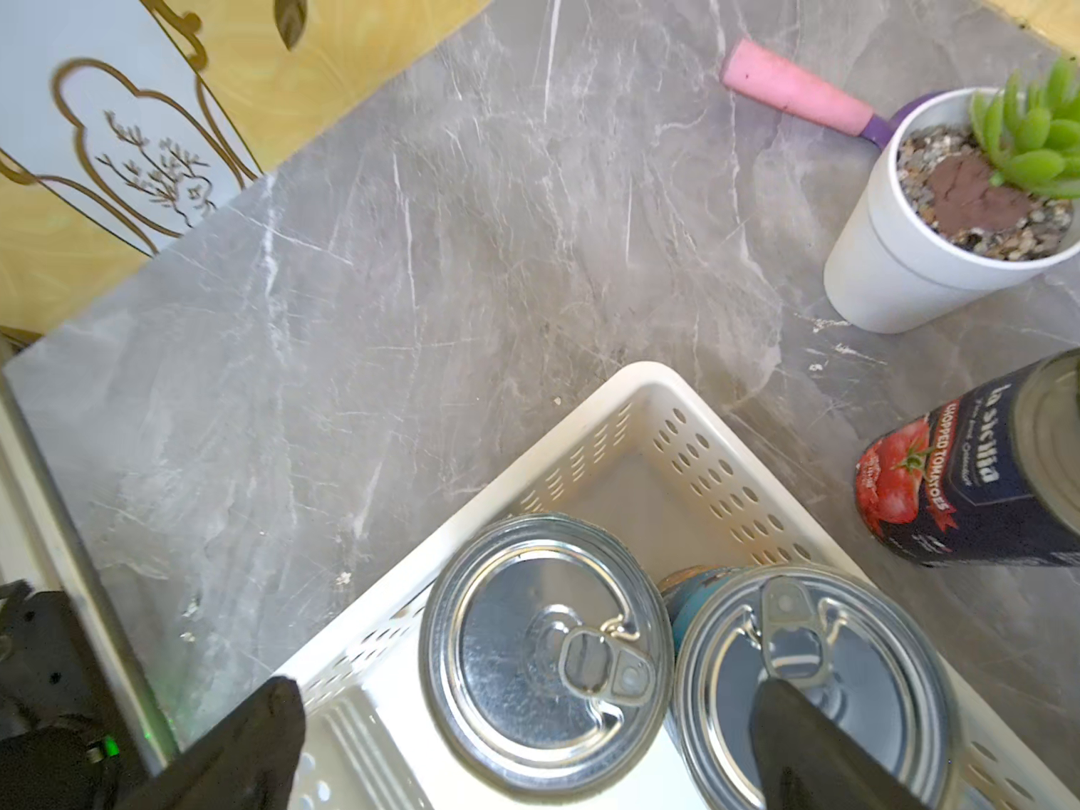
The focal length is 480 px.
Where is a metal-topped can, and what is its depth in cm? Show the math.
Pixel: (548, 645)
Edges: (419, 656), (673, 656)
Span in pixels = 673 - 419 = 254 px
Actual span: about 8.5 cm
Distance = focal length * actual span / span in pixels = 480 * 8.5 / 254 = 16.1 cm
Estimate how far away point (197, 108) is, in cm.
35.7
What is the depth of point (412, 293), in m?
0.328
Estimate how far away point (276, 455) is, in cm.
30.6
